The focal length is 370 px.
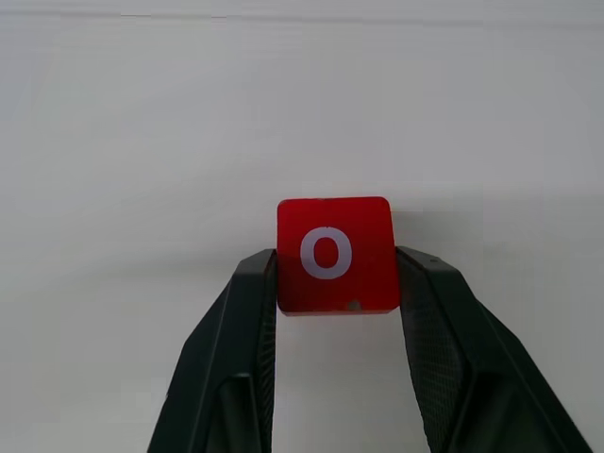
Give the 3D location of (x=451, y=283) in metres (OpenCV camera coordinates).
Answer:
(0.030, 0.011, 0.072)

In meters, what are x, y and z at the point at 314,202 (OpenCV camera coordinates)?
(0.005, -0.007, 0.101)

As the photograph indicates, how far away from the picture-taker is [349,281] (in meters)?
0.09

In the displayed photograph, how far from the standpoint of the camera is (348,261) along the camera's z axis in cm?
9.5

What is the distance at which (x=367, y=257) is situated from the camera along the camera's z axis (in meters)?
0.10

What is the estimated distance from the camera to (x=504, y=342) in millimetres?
62

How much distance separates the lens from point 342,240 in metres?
0.10

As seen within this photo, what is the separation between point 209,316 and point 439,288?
0.143 feet

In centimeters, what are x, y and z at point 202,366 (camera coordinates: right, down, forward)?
(-1.6, 2.3, 6.1)

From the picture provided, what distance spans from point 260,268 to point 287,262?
0.050ft

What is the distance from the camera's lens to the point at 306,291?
0.09m

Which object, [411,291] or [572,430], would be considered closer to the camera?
[572,430]

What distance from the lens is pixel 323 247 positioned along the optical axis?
3.78 inches

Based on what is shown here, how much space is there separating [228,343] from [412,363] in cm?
4.4

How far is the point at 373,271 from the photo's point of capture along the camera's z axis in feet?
0.31

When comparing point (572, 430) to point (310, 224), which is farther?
point (310, 224)

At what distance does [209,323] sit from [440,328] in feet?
0.14

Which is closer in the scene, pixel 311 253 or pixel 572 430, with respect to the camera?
pixel 572 430

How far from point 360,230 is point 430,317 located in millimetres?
32

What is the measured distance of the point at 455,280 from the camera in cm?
7.3
